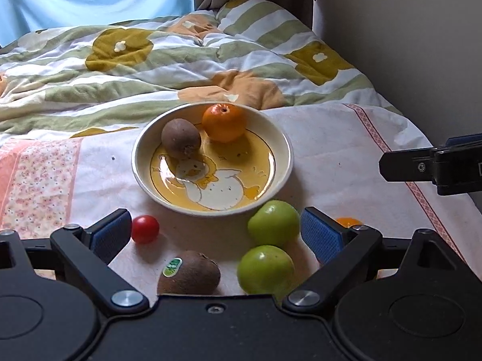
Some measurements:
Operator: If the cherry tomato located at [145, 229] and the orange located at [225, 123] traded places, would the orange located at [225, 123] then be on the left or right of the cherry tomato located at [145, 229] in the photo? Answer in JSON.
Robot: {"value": "left"}
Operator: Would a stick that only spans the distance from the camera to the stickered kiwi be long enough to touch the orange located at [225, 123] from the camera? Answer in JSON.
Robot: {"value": "no"}
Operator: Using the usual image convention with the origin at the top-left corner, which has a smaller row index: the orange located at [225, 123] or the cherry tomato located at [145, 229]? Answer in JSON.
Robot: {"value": "the orange"}
